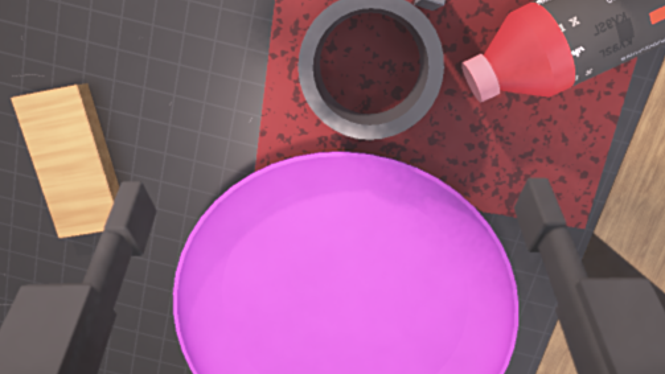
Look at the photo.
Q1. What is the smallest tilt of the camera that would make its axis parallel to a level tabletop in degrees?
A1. 71°

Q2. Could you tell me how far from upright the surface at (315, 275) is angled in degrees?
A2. 90°

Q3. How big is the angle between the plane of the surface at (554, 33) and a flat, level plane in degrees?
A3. 20°

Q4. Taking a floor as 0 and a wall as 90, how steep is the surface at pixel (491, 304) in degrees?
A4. 27°

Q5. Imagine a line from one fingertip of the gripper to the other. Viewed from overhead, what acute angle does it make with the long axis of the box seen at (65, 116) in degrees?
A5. 80°

